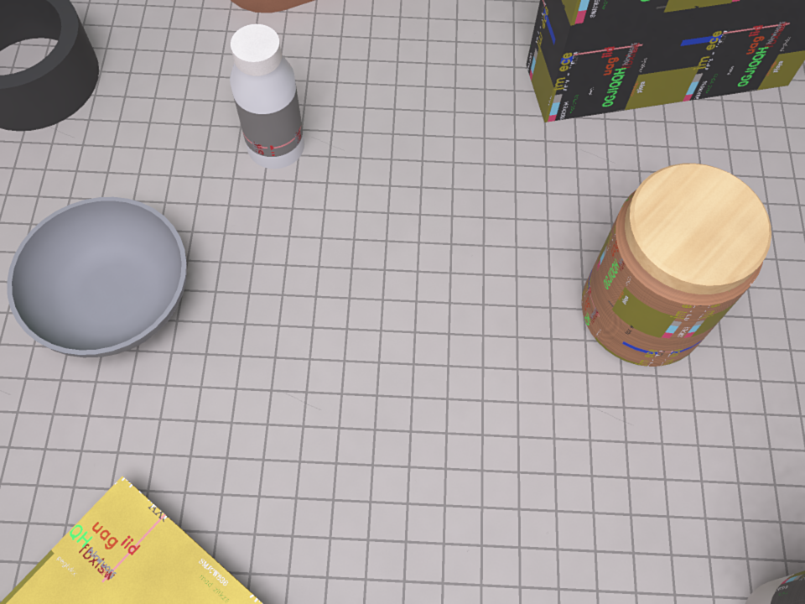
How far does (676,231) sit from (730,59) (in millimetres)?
219

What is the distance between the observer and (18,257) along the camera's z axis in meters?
0.544

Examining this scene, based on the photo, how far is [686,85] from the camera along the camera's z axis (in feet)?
2.060

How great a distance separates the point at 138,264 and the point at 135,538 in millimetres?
187

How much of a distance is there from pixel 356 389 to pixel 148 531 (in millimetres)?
150

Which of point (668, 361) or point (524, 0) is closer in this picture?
point (668, 361)

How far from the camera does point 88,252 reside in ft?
1.897

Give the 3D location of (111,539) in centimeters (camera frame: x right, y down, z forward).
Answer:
(-16.5, 13.5, 48.4)

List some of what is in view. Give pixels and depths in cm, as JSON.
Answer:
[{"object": "jar", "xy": [675, 263], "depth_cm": 45.3}]

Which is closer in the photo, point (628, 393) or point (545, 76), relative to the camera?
point (628, 393)

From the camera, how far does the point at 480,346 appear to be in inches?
22.11

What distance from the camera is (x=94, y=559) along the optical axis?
480mm

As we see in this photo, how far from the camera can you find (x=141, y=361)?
0.553 m

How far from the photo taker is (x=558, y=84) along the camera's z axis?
59.8cm

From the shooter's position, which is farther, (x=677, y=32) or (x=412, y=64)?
(x=412, y=64)

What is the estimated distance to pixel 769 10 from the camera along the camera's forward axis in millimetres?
569

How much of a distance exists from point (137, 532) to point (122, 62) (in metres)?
0.363

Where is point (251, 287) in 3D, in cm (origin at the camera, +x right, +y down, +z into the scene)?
(-10.2, -1.0, 57.7)
